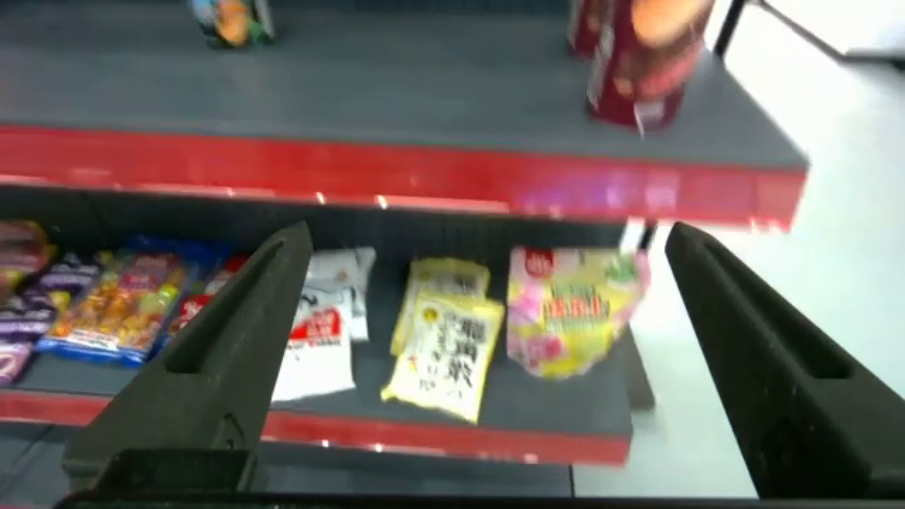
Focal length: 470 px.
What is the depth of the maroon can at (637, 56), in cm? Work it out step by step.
Physical size ≈ 6.5 cm
Opposite edges: (596, 45), (693, 71)
Apparent size = √((693 − 596)² + (71 − 45)²) = 100 px
Depth = focal length × physical size ÷ apparent size = 470 × 6.5 ÷ 100 = 30.6 cm
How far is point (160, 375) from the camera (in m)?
0.076
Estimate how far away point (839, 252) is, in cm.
168.6
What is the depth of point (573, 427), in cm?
61.9
